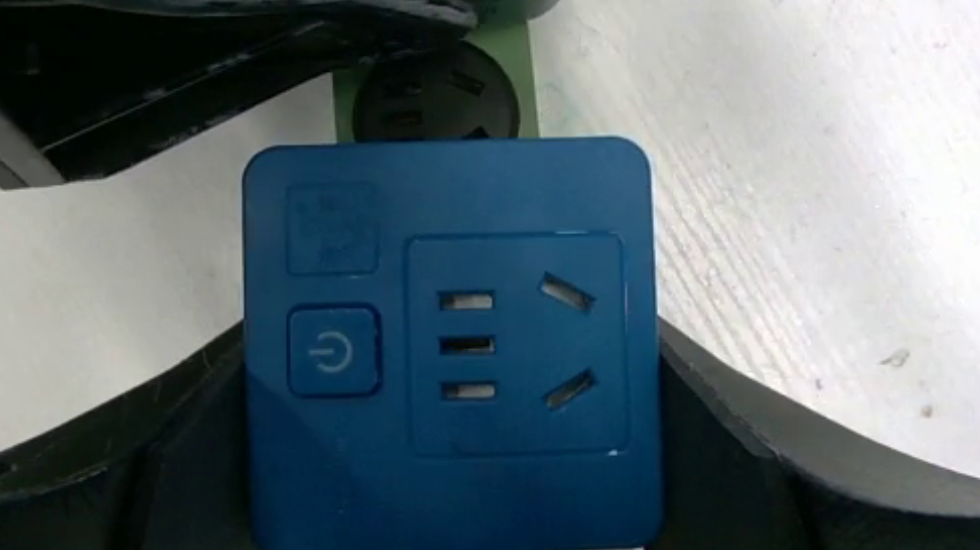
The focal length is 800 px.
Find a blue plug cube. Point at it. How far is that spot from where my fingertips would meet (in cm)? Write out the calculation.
Where the fingertips would meet: at (456, 325), depth ~ 14.9 cm
Blue plug cube: at (454, 329), depth ~ 11.1 cm
Ahead = object depth - fingertip depth = 11.1 - 14.9 = -3.8 cm
Right of the fingertips ~ 0.0 cm
Down from the fingertips ~ -0.4 cm
Straight-line distance = sqrt(ahead**2 + right**2 + down**2) = sqrt((-3.8)**2 + 0.0**2 + (-0.4)**2) = 3.8 cm
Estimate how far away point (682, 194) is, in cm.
20.3
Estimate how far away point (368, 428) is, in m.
0.110
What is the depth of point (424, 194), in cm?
11.3
